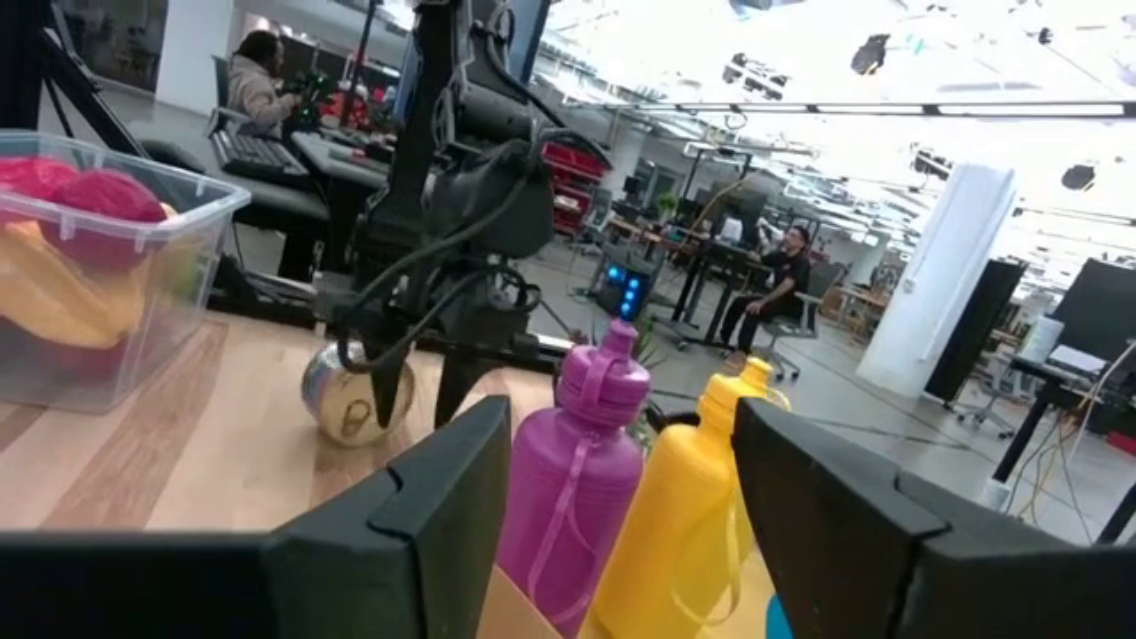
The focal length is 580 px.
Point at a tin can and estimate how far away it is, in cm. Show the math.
Pixel: (338, 391)
Edges: (302, 383), (406, 414)
Span in pixels = sqrt((406 - 302)^2 + (414 - 383)^2) = 109 px
Real span: about 9.0 cm
Depth = focal length * real span / span in pixels = 580 * 9.0 / 109 = 47.9 cm
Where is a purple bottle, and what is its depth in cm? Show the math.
Pixel: (577, 458)
Edges: (524, 591), (629, 325)
Span in pixels = sqrt((629 - 524)^2 + (591 - 325)^2) = 286 px
Real span: about 14.8 cm
Depth = focal length * real span / span in pixels = 580 * 14.8 / 286 = 30.0 cm
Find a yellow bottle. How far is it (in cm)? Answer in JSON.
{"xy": [684, 547], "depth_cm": 33.8}
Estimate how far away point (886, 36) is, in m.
4.97
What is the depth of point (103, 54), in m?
4.39
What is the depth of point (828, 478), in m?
0.07
